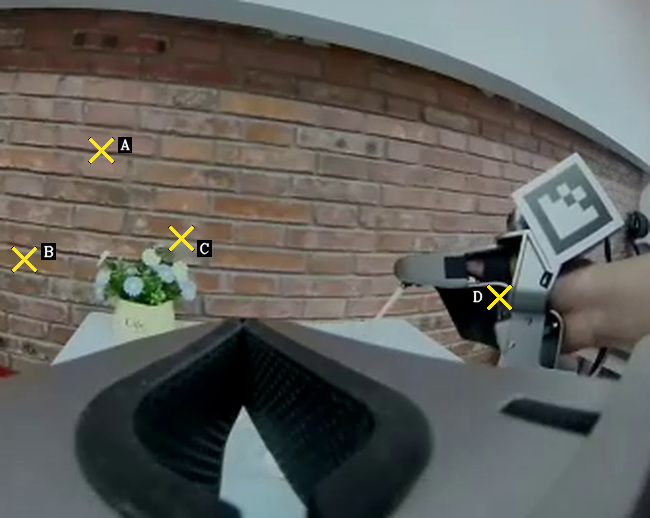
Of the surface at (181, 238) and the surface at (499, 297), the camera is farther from the surface at (181, 238).
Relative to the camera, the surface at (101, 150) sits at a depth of 0.46 m.
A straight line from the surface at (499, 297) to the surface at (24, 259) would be 0.82 m long.
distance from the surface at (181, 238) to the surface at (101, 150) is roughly 0.26 m
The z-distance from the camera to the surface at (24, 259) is 0.45 m.
